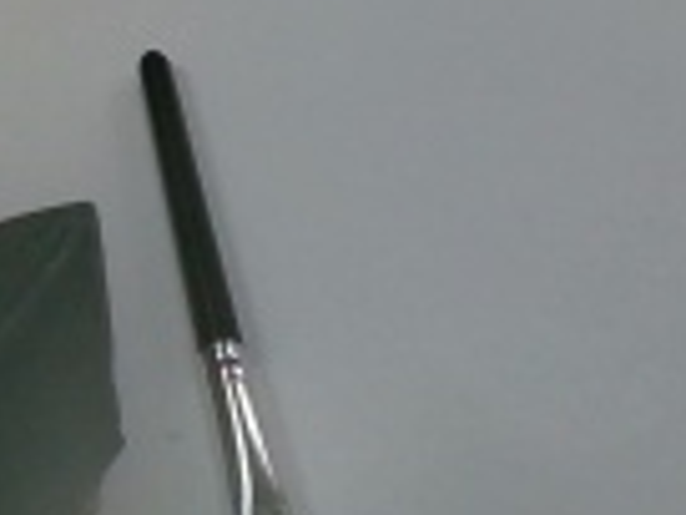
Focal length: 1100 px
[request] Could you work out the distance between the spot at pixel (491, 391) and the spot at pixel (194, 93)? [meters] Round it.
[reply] 0.11 m
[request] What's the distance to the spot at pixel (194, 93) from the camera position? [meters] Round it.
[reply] 0.26 m
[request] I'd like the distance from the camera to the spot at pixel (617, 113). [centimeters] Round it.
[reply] 23 cm
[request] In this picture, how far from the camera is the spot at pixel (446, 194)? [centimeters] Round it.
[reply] 22 cm
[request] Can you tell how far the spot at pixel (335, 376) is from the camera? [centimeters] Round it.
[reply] 19 cm
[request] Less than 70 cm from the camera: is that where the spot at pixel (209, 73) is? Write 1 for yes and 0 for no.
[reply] 1
